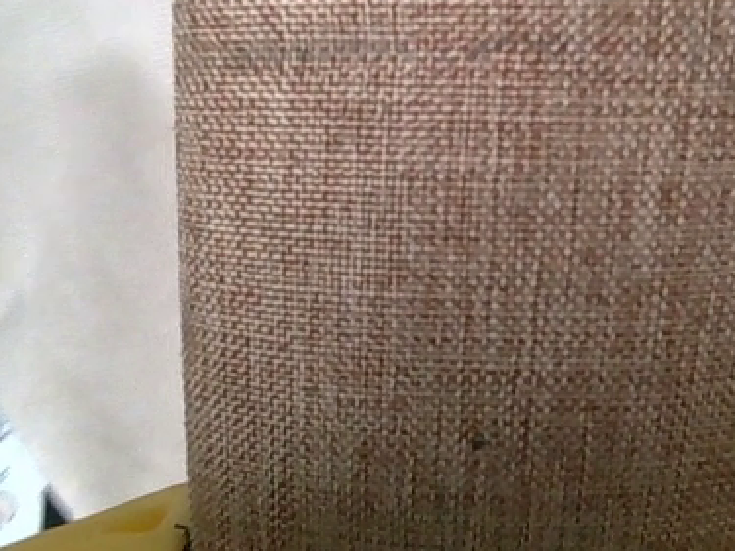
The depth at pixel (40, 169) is 0.204 m.
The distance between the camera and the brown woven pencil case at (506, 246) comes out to 0.062 m.
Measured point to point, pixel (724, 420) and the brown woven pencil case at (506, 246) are 0.024 m apart.
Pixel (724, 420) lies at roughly 0.063 m from the camera.
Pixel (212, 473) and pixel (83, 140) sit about 0.147 m from each other.
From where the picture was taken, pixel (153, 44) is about 0.188 m away.
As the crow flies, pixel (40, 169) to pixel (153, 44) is 0.045 m.
